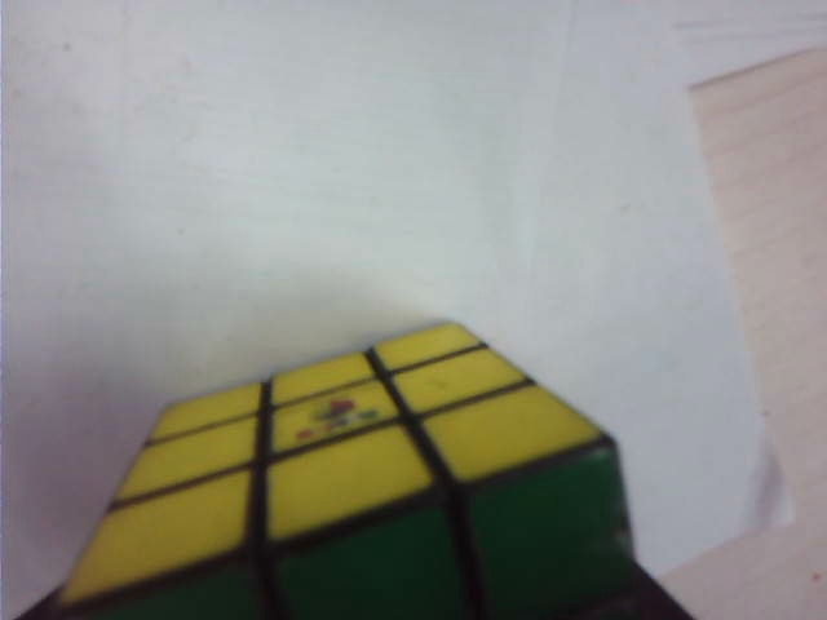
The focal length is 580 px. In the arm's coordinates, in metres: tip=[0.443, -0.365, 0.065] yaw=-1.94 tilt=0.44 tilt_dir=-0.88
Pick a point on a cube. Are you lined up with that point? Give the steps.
Cube: pixel (403, 478)
Spot straight below the gripper: (353, 491)
Error right in the picture ≈ 0.001 m
Error up in the picture ≈ 0.023 m
Picture right, in the arm's axes = (cos(yaw), sin(yaw)) = (cos(-1.94), sin(-1.94)) = (-0.361, -0.933)
Picture up, in the arm's axes = (-sin(yaw), cos(yaw)) = (0.933, -0.361)
Move = error right * picture right + error up * picture up = 0.001 * (-0.361, -0.933) + 0.023 * (0.933, -0.361) = (0.021, -0.009) m
Target = tip + move = (0.443, -0.365) + (0.021, -0.009) = (0.464, -0.374) m
Distance to move = sqrt(0.021^2 + (-0.009)^2) = 0.023 m
Lined up (within 0.02 m)? 0.023 >= 0.02, so no
